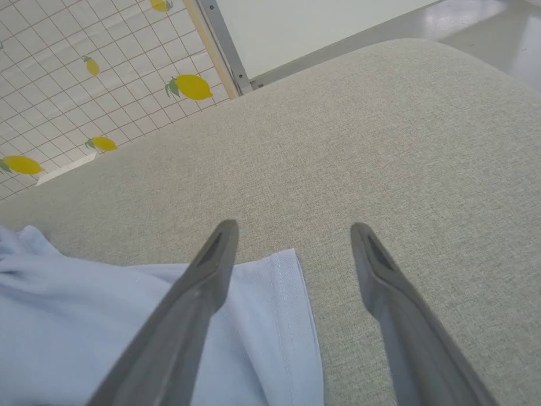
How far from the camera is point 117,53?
2.391 ft

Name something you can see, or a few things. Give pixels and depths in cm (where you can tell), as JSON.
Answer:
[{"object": "garment", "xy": [59, 331]}, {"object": "white panel", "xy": [307, 24], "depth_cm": 94.2}, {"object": "lemon-patterned sheet", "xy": [29, 82], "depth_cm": 73.2}]

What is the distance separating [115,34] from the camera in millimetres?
698

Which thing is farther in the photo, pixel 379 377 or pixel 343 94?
pixel 343 94

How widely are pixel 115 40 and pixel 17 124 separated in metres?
0.38

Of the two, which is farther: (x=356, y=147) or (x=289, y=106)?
(x=289, y=106)

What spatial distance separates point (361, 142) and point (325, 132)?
4.0 cm

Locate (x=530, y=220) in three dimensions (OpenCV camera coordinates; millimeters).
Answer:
(177, 12, 181)

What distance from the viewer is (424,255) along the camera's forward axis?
0.602 ft

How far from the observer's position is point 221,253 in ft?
0.31

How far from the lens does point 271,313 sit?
0.18m

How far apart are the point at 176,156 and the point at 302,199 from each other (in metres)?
0.18

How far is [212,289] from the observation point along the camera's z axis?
0.275 ft

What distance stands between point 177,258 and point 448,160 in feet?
0.78

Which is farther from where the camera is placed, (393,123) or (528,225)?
(393,123)

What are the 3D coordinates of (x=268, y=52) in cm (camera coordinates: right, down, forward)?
(-0.6, -52.0, 98.2)

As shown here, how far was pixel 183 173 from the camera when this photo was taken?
308 millimetres

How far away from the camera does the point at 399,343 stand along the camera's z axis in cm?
6.6
